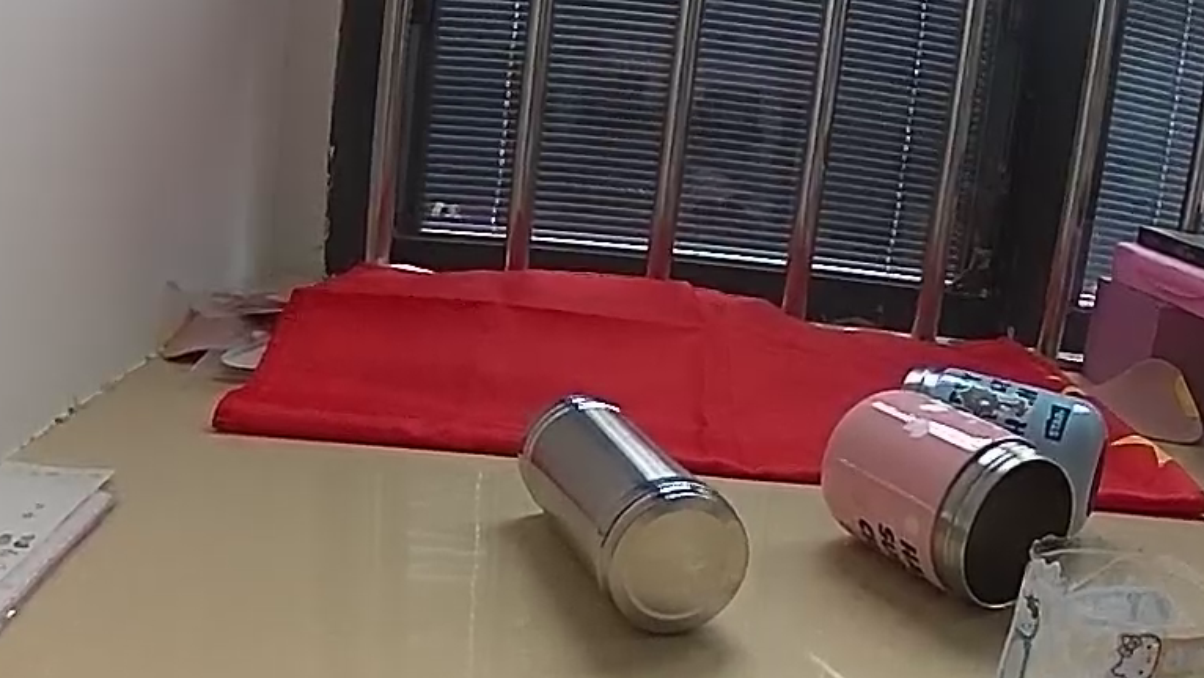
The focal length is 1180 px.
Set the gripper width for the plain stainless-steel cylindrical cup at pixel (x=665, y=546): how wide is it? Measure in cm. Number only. 5.7
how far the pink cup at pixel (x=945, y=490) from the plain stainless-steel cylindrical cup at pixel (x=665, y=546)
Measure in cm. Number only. 14.4
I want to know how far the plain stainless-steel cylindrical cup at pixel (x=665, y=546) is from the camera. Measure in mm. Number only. 487
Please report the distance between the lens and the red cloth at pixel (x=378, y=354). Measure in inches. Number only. 31.3
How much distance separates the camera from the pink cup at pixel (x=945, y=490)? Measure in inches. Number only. 21.6
